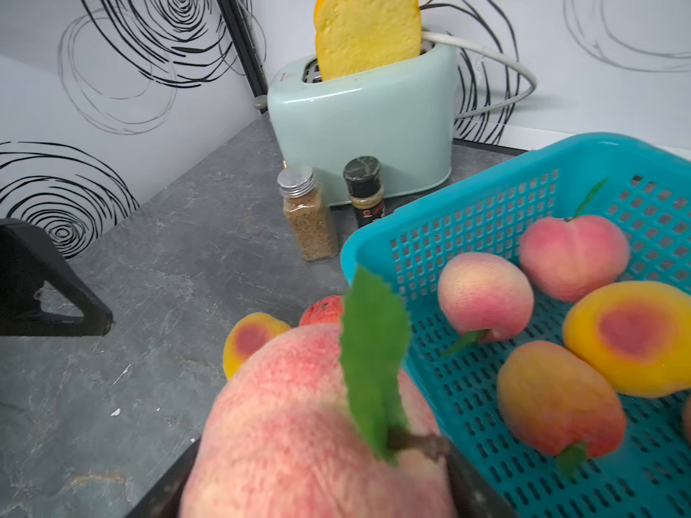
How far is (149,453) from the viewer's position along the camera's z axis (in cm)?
27.8

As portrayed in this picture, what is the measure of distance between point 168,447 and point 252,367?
0.975 ft

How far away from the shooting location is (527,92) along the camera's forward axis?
0.381 m

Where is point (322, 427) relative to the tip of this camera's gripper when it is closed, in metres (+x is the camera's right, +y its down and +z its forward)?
(0.003, -0.017, -0.035)

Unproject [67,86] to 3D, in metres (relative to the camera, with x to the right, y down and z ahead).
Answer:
(-0.500, -0.289, 0.476)

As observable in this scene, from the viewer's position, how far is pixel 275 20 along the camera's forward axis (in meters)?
0.615

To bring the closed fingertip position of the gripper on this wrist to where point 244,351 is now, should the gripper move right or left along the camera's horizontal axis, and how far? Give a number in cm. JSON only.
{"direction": "left", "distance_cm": 8.3}

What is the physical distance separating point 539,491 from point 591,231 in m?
0.189

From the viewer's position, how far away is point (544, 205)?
297 millimetres

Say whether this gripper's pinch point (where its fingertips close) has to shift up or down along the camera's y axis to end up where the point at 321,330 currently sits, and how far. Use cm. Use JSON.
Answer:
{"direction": "up", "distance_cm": 3.1}

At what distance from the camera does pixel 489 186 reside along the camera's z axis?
0.876ft

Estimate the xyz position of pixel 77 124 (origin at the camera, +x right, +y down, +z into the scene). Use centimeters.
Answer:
(-50.9, -23.8, 50.4)

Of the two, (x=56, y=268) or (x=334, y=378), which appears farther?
(x=56, y=268)

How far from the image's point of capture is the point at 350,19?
282 millimetres

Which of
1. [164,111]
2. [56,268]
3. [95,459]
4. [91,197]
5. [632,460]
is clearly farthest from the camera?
[164,111]

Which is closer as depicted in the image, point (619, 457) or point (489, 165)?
point (619, 457)

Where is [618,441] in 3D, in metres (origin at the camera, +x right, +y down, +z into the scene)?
(0.169, 0.106, 0.196)

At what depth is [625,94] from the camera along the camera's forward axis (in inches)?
14.98

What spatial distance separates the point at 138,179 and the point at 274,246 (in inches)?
16.98

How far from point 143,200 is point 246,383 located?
73.3cm

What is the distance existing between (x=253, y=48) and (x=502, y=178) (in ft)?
2.258

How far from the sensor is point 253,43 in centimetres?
67.9

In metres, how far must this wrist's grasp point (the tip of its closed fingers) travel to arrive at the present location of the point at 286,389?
0.036

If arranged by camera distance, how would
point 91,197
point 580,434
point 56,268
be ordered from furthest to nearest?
point 91,197
point 580,434
point 56,268

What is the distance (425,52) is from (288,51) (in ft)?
1.448

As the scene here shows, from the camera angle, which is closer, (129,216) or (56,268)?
(56,268)

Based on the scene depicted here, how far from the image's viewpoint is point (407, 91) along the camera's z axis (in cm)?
31.7
